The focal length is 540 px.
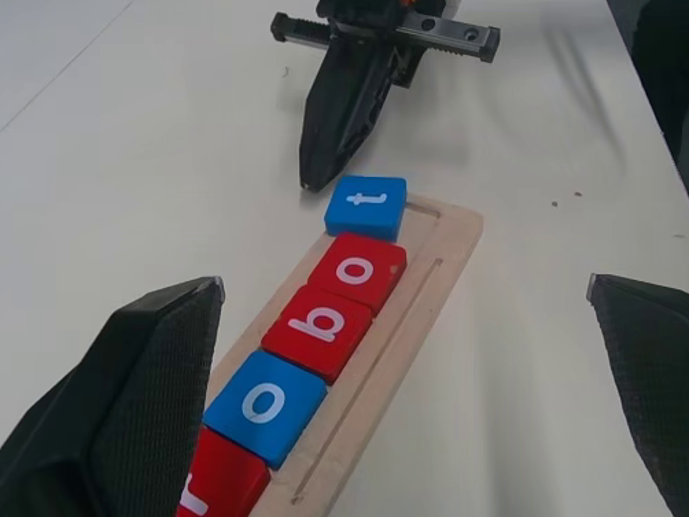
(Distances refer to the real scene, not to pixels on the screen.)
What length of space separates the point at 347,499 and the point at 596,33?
1.116 feet

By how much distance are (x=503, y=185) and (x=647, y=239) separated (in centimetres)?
7.1

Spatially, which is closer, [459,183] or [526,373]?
[526,373]

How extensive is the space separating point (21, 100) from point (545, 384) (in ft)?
1.354

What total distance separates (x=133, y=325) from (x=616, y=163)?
264 mm

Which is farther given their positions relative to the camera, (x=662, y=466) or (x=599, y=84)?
(x=599, y=84)

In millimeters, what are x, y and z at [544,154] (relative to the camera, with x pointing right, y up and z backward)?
(107, 56, -281)

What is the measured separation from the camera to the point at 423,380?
199 mm

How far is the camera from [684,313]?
0.075 metres

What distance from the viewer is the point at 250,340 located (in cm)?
21.6

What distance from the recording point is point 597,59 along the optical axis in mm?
333

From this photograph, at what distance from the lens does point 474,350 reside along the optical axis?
0.673 ft

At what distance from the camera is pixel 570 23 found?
0.367 m

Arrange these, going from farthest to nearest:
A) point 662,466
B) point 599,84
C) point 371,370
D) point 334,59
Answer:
point 599,84, point 334,59, point 371,370, point 662,466

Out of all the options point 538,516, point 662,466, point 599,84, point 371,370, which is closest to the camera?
point 662,466

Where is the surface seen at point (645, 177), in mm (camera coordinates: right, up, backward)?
(150, 40, -260)

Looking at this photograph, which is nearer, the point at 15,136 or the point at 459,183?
the point at 459,183

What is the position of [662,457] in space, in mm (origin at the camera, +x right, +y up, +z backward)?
(48, -30, -80)

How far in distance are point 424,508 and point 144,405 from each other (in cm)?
12.7

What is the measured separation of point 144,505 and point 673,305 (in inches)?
3.13

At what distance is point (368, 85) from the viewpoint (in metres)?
0.250

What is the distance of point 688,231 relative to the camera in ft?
0.768

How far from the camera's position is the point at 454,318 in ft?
0.708
